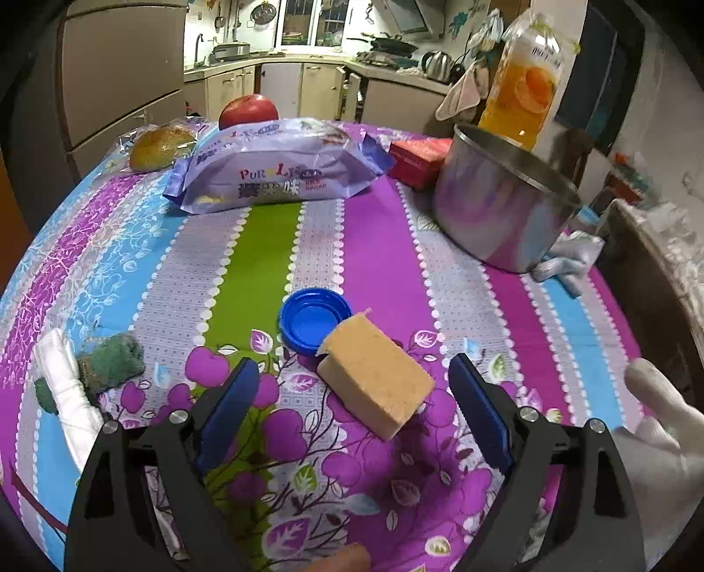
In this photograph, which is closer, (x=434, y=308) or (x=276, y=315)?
(x=276, y=315)

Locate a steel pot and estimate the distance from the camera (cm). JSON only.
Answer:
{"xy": [497, 211], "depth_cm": 18.3}

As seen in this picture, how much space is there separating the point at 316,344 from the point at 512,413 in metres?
0.101

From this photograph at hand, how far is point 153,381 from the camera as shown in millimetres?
111

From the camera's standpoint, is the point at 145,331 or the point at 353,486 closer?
the point at 353,486

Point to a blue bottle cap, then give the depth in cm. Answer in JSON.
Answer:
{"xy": [313, 318], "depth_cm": 15.2}

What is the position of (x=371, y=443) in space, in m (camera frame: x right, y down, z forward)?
(0.008, 0.074, 0.116)

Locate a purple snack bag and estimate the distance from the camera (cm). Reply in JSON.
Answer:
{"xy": [273, 172], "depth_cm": 19.3}

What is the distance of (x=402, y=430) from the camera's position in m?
0.122

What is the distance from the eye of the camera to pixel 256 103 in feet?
0.835

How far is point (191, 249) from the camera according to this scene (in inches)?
6.85

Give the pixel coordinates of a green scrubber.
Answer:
(110, 361)

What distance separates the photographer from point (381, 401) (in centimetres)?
10.2

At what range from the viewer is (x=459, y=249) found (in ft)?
0.730

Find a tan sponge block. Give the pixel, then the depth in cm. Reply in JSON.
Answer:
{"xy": [374, 379], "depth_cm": 10.6}

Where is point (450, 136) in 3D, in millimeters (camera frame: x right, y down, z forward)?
(513, -827, 1210)

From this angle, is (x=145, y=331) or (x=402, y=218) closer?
(x=145, y=331)

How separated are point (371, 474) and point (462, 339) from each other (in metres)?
0.100

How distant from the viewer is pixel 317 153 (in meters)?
0.199

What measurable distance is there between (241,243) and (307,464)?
15.3 cm

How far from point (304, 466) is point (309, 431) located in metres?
0.018

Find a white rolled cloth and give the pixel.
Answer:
[66,387]

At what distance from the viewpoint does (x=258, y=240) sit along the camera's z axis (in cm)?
19.0
